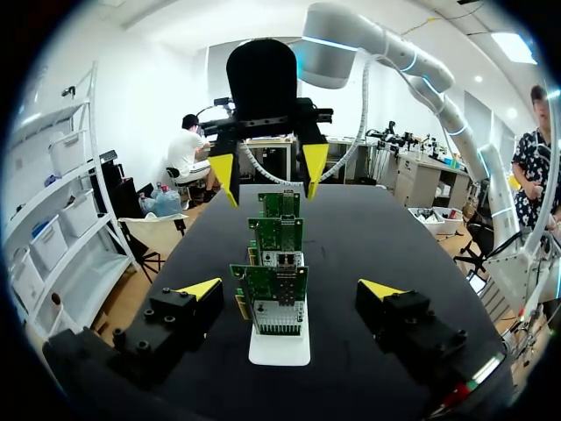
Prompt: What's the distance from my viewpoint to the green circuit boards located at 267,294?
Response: 6.2 inches

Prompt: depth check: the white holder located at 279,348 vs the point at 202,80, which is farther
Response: The point at 202,80

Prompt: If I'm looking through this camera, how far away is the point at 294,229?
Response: 8.3 inches

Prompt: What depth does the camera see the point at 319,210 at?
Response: 21.5 inches

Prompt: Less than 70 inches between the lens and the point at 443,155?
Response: No

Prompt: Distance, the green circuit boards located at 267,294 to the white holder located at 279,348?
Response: 4.4 inches

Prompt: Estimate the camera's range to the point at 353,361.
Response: 6.9 inches

